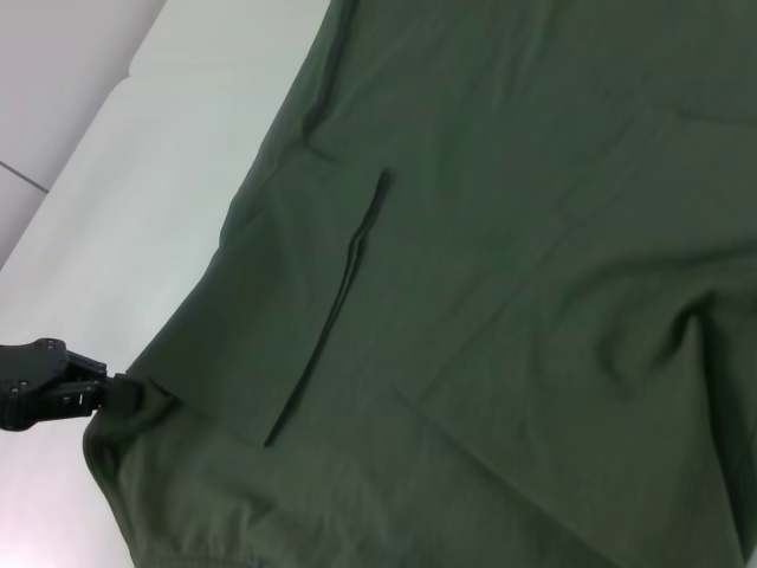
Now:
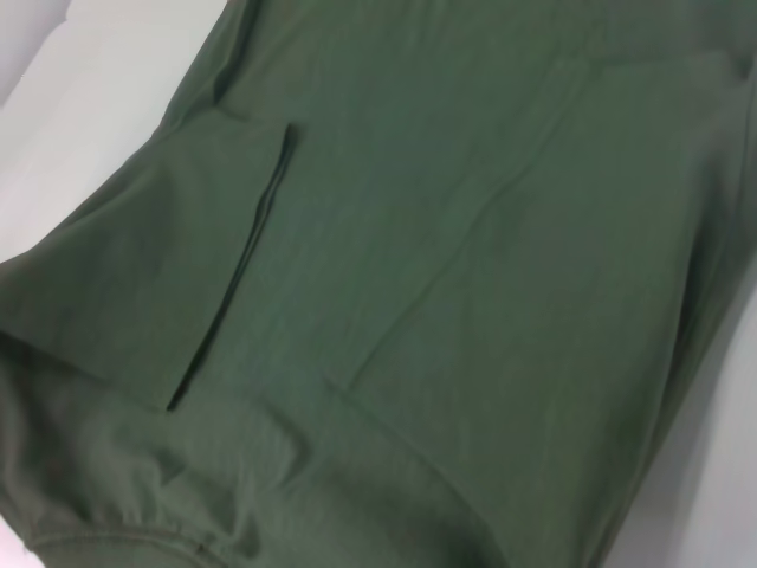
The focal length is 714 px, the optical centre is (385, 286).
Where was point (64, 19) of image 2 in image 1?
[127, 75]
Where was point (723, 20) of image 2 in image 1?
out of view
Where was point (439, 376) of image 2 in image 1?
[534, 513]
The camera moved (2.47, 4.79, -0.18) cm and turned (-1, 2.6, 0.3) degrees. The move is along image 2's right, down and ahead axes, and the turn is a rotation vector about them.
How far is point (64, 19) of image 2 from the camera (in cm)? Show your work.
Match in image 1: (127, 75)
Lens distortion: small
With the camera's turn undone = (127, 75) rotated by (1, -2.6, -0.3) degrees = (87, 59)
Shift in y = 59 - 19 = 40 px
Pixels from centre = 59 - 286 = -227 px
Depth = (focal length * move down - pixels from centre * move ahead) / shift = (714 * 4.79 - (-227) * (-0.18)) / 40 = (3420.06 - 40.86) / 40 = 3379.2 / 40 = 84.5 cm
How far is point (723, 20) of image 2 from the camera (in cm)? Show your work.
Match in image 1: out of view, so can't triangulate
Depth: about 29.3 cm
